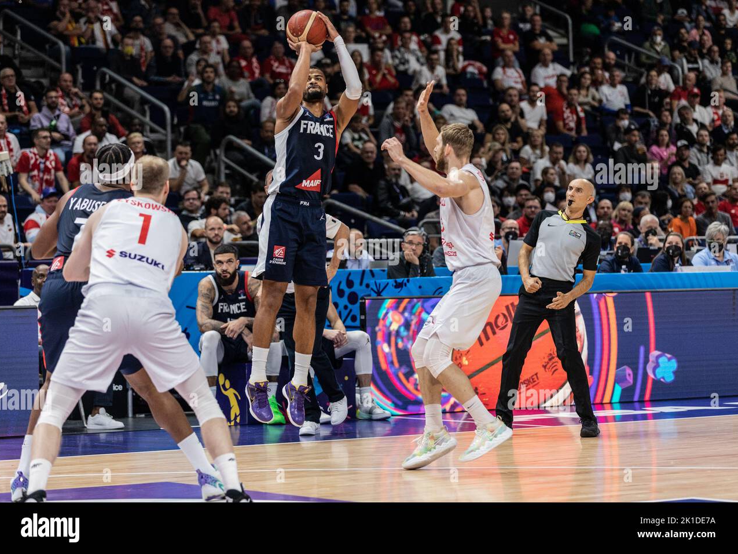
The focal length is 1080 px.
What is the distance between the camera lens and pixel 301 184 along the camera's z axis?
8062 mm

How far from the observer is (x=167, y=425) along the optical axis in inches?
227

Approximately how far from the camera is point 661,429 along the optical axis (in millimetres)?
9526

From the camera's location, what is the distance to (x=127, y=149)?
20.6ft

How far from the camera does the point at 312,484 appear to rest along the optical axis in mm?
6551

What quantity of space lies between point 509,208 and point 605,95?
5440 millimetres

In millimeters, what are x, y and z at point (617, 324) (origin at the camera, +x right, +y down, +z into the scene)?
(2731, 525, 11838)

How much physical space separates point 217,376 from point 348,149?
7.36 metres

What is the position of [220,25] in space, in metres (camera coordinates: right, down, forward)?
(-2.45, -4.15, 17.79)

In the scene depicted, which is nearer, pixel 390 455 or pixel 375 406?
pixel 390 455

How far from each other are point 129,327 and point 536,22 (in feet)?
56.1

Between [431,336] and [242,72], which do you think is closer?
[431,336]

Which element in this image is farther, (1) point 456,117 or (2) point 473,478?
(1) point 456,117

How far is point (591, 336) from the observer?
11.7m

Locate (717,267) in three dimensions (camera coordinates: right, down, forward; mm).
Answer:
(4174, -114, 12894)

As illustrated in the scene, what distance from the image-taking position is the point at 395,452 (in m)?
8.23

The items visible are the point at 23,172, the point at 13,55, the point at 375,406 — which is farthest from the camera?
the point at 13,55

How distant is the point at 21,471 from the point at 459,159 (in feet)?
11.7

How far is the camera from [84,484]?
676cm

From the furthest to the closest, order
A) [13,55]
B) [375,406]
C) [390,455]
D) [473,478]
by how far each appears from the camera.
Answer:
[13,55], [375,406], [390,455], [473,478]

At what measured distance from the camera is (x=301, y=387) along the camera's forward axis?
840 centimetres

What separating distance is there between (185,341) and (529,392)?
655 cm

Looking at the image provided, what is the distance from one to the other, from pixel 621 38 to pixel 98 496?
18.9 m
